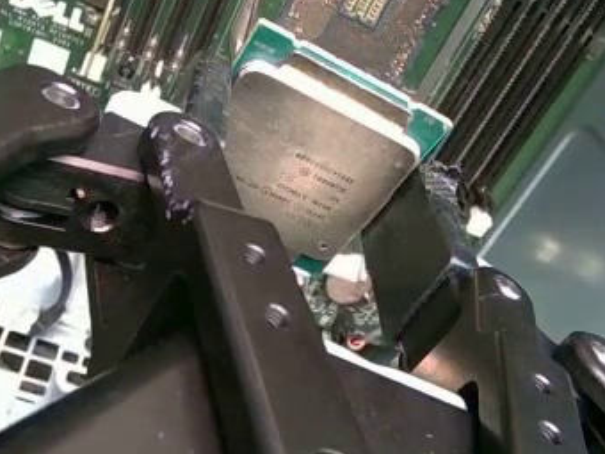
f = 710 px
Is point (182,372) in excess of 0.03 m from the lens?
yes

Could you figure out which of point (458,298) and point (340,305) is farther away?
point (340,305)

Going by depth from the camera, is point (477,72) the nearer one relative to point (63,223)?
no

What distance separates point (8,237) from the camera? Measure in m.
0.101

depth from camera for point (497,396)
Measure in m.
0.096

